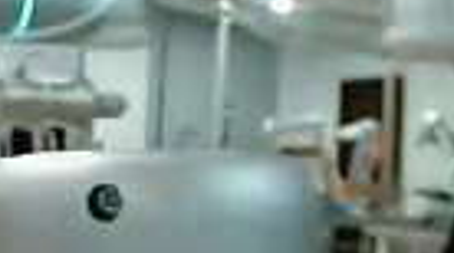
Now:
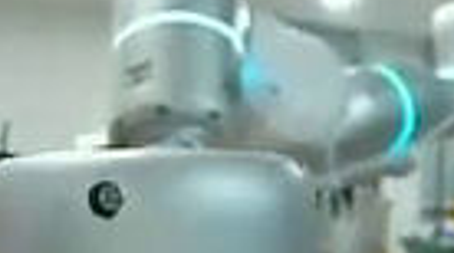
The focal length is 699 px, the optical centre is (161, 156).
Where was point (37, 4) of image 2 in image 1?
out of view
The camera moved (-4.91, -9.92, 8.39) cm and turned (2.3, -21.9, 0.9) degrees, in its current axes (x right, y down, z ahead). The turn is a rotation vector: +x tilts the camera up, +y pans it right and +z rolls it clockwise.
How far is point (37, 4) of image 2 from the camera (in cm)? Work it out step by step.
Match in image 1: out of view, so can't triangulate
Estimated depth ≈ 503.6 cm
